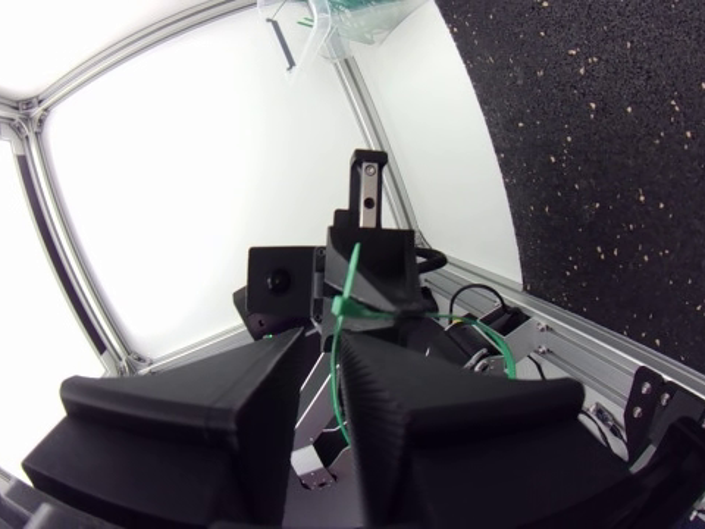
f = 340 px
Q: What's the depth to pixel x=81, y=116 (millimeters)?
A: 514 mm
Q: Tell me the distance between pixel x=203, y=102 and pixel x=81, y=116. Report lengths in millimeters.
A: 308 mm
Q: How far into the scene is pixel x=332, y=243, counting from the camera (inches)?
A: 6.7 in
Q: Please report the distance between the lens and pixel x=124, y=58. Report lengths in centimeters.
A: 50.0 cm
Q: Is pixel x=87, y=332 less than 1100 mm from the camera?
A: yes
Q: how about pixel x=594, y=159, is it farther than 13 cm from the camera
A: yes
